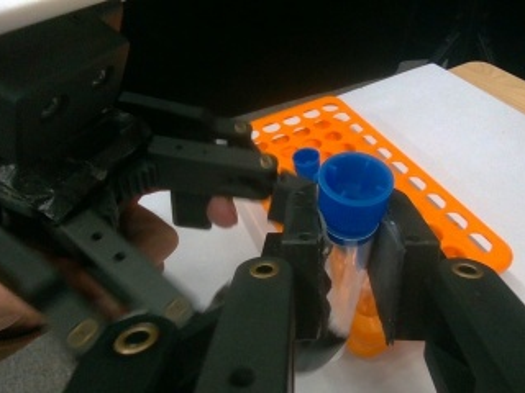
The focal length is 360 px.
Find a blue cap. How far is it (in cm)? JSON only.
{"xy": [355, 176], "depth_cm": 7.1}
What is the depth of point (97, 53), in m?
0.12
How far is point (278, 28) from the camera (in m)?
1.02
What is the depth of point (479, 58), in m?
1.36
